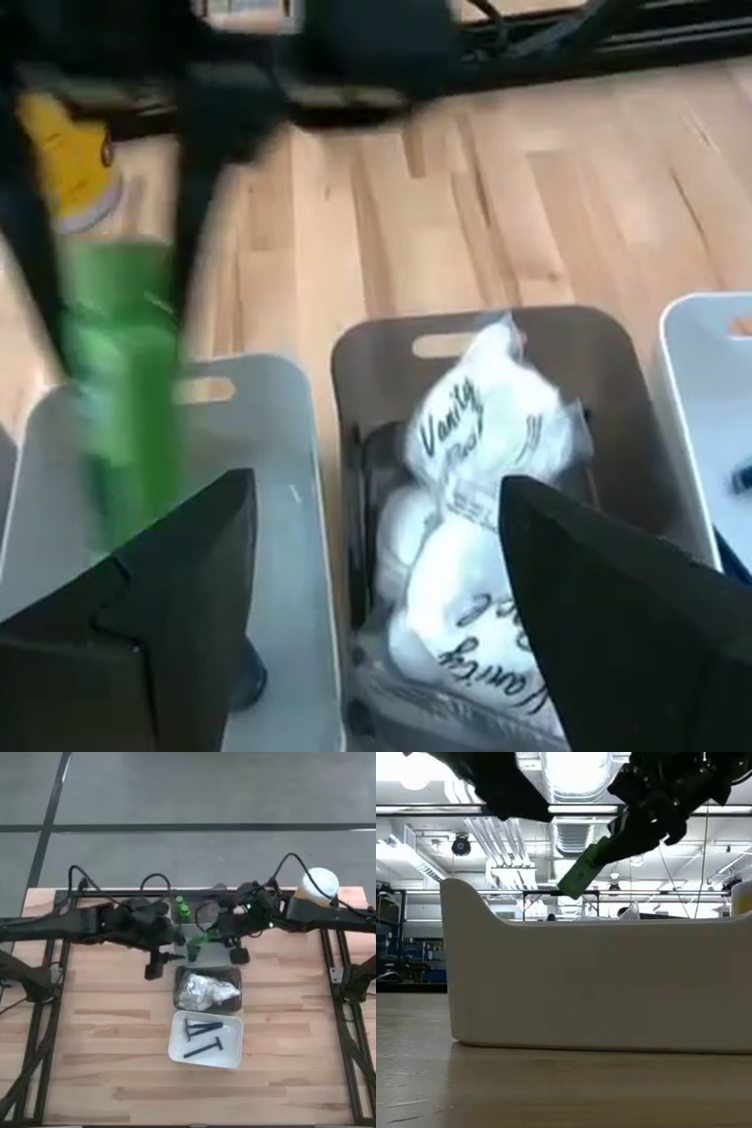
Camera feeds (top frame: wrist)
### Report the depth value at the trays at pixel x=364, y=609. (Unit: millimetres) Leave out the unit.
302

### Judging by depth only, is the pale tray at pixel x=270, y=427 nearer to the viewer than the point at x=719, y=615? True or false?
false

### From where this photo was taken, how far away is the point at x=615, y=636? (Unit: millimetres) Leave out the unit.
75

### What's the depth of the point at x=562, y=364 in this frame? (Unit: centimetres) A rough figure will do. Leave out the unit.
36

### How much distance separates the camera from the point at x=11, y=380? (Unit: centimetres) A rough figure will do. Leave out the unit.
42

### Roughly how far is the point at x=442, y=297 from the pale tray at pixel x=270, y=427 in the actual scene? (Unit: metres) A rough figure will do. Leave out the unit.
0.15

